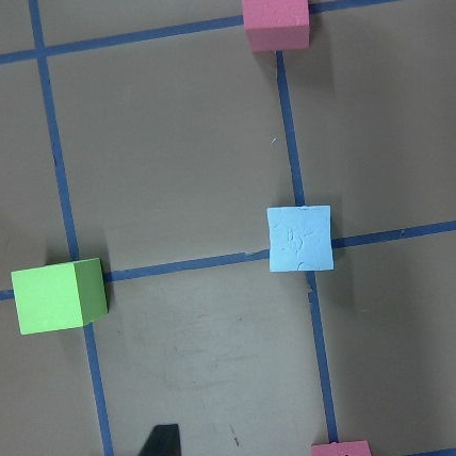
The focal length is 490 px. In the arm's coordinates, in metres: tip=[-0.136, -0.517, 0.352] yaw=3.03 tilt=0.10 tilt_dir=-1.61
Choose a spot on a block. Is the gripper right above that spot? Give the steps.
Block: pixel (58, 296)
Where the gripper would land: (307, 306)
Offset right in the image ≈ -0.232 m
Offset up in the image ≈ 0.020 m
Image right, in the arm's axes = (cos(yaw), sin(yaw)) = (cos(3.03), sin(3.03)) = (-0.994, 0.111)
Image up, in the arm's axes = (-sin(yaw), cos(yaw)) = (-0.111, -0.994)
Move = offset right × image right + offset up × image up = -0.232 × (-0.994, 0.111) + 0.020 × (-0.111, -0.994) = (0.228, -0.046) m
Target = tip + move = (-0.136, -0.517) + (0.228, -0.046) = (0.092, -0.563) m
Distance to move = √(0.228² + (-0.046)²) = 0.233 m
Lined up (within 0.02 m)? 0.233 ≥ 0.02, so no
